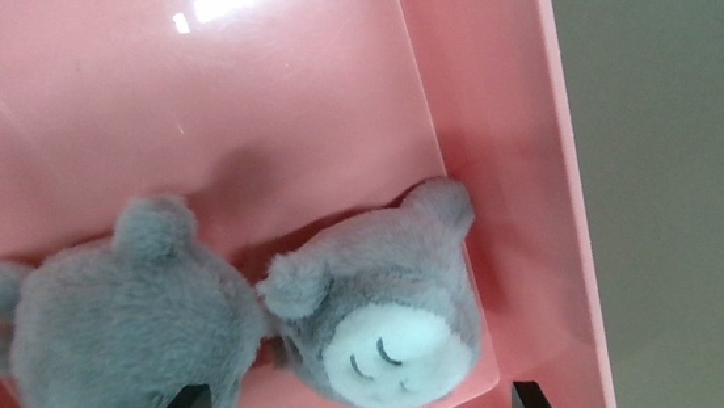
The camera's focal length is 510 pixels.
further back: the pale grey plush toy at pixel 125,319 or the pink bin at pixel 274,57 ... pink bin
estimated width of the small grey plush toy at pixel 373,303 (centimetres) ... 7.7
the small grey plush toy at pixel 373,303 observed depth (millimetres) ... 171
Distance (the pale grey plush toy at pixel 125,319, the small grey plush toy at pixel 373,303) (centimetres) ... 8.3
